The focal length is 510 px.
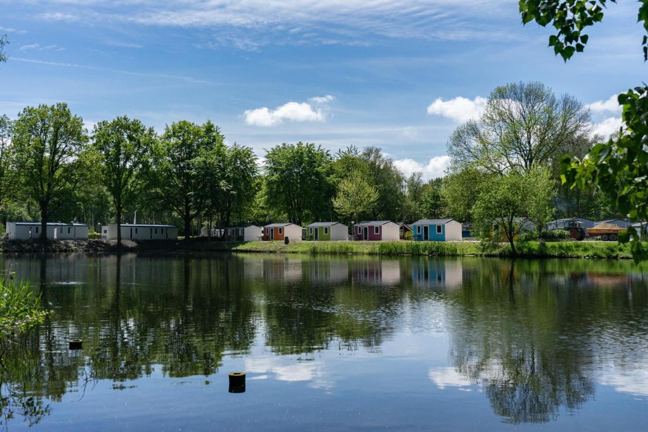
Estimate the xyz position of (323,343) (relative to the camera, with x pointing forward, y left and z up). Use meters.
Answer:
(14.78, 0.01, -3.67)

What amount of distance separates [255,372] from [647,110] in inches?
388

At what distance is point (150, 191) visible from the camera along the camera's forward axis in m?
75.8

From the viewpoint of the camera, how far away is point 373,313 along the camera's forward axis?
65.3 ft

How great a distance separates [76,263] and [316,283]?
1106 inches

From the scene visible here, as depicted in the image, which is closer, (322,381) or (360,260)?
(322,381)

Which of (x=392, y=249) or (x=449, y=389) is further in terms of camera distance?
(x=392, y=249)

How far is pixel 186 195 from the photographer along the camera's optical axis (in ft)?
253

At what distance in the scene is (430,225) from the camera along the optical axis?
69312mm

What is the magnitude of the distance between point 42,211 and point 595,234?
230 ft

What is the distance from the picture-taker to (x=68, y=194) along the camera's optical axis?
67250 millimetres

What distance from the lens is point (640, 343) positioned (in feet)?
47.3

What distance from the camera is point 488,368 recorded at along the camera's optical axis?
12.0m

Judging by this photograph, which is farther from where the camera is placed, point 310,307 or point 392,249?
point 392,249

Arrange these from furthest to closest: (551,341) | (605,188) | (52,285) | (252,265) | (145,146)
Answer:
1. (145,146)
2. (252,265)
3. (52,285)
4. (551,341)
5. (605,188)

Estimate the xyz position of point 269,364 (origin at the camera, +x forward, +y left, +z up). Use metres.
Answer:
(12.44, 1.33, -3.62)

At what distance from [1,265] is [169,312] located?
3085cm

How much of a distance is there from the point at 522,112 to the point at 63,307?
5632cm

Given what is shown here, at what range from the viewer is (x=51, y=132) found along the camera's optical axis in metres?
66.6

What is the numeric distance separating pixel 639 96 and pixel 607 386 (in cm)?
862

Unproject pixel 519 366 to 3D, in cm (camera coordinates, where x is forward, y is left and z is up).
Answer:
(1210, -463, -357)

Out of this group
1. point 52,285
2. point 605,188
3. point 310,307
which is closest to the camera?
point 605,188

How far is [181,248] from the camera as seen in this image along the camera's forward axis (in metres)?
78.6
